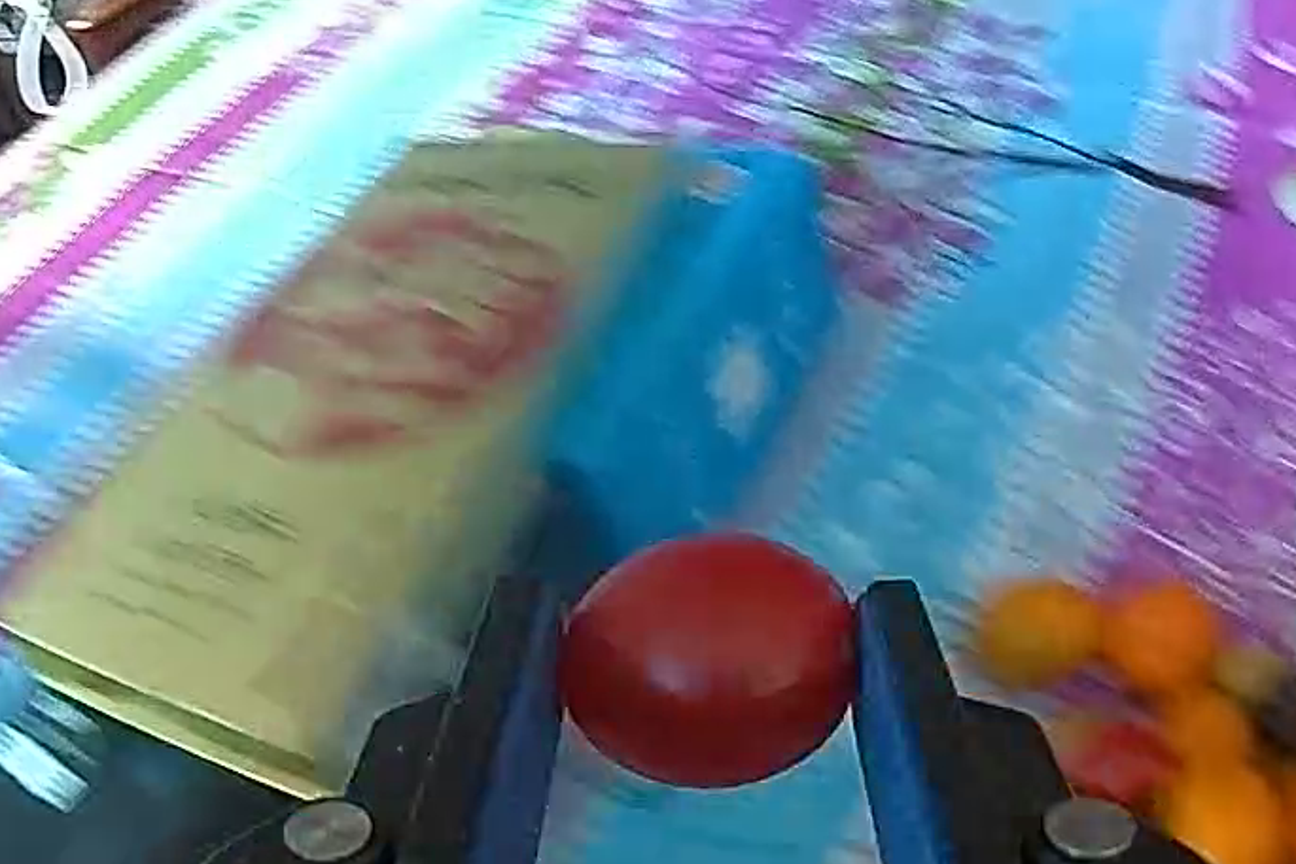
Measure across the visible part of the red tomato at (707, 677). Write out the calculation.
Real size ≈ 2.7 cm
Edges: (707, 534), (707, 787)
Apparent size = 787 − 534 = 253 px
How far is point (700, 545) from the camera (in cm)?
12.2
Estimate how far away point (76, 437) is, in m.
0.50
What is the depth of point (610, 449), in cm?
34.2
